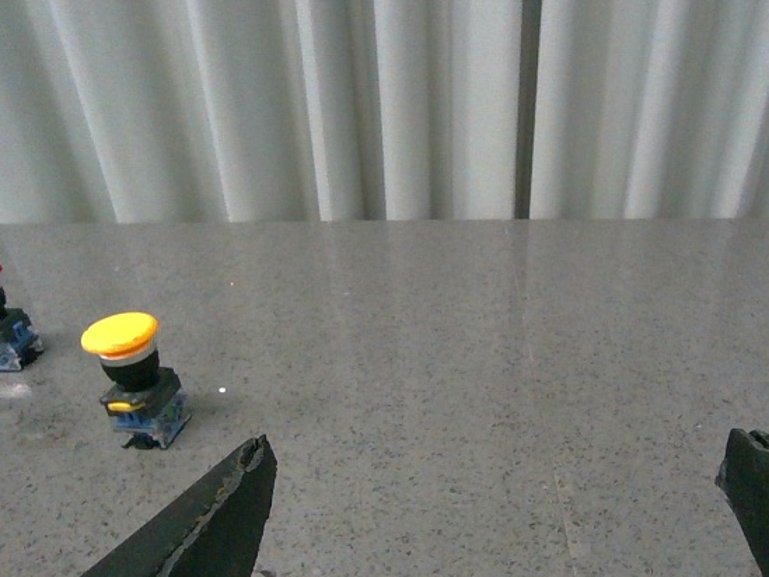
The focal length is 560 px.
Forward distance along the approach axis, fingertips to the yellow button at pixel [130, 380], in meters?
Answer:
0.182 m.
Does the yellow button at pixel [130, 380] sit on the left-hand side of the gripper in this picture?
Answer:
Yes.
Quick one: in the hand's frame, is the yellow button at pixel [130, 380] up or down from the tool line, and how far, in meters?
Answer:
Down 0.116 m.
